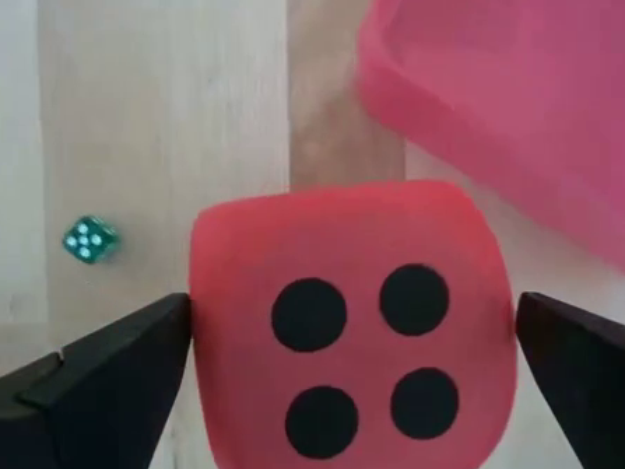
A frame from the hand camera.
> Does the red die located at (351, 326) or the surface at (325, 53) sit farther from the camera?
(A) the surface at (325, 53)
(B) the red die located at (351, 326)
(A) the surface at (325, 53)
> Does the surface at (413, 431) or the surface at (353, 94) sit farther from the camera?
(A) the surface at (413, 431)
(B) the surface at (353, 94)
(B) the surface at (353, 94)
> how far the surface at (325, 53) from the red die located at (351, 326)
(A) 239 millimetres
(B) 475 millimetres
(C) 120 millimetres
(C) 120 millimetres
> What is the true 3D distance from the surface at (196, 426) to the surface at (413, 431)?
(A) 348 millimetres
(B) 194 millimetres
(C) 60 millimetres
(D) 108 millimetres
(D) 108 millimetres
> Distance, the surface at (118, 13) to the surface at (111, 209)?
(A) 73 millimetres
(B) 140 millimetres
(A) 73 millimetres
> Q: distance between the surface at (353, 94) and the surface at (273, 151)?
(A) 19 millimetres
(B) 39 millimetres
(B) 39 millimetres
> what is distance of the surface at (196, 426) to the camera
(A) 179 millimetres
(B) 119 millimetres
(A) 179 millimetres
